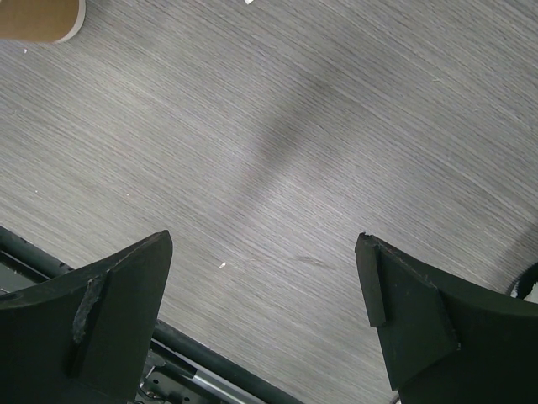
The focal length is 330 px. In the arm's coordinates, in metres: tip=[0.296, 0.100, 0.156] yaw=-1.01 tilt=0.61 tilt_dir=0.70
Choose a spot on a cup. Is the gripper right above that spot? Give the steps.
Cup: pixel (38, 18)
Spot straight below the gripper: (282, 178)
Offset right in the image ≈ -0.160 m
Offset up in the image ≈ 0.115 m
Image right, in the arm's axes = (cos(yaw), sin(yaw)) = (cos(-1.01), sin(-1.01)) = (0.532, -0.847)
Image up, in the arm's axes = (-sin(yaw), cos(yaw)) = (0.847, 0.532)
Move = offset right · image right + offset up · image up = -0.160 · (0.532, -0.847) + 0.115 · (0.847, 0.532) = (0.012, 0.197) m
New position = tip + move = (0.296, 0.100) + (0.012, 0.197) = (0.308, 0.297) m
Distance to move = √(0.012² + 0.197²) = 0.197 m
Lined up (within 0.02 m)? 0.197 ≥ 0.02, so no
